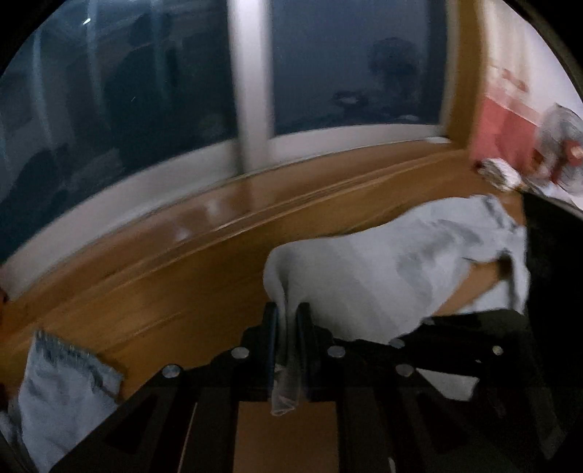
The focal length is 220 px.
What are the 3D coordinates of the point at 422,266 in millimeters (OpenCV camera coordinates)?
(164, 22, 238)

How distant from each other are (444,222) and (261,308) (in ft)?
1.00

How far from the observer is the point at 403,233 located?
259 mm

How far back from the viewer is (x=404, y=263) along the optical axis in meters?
0.23

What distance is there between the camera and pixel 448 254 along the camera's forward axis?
262 mm

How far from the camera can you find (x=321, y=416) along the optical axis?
0.17 metres

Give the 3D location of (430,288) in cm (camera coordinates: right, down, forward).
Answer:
(17.0, 4.8, 22.6)

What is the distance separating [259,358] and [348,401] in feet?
0.12

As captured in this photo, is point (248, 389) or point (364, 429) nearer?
point (364, 429)

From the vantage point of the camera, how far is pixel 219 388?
0.183 feet

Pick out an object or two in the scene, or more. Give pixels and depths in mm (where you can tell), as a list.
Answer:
- big dark window (146, 91)
- wooden floor (153, 277)
- red box (499, 135)
- white garment (383, 262): 220 mm

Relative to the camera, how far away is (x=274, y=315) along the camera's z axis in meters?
0.11

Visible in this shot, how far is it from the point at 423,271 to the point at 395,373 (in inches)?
8.55

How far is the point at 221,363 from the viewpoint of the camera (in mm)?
68

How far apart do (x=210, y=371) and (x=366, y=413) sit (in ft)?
0.17

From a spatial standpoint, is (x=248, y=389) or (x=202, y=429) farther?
(x=248, y=389)

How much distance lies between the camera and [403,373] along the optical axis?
0.06 meters
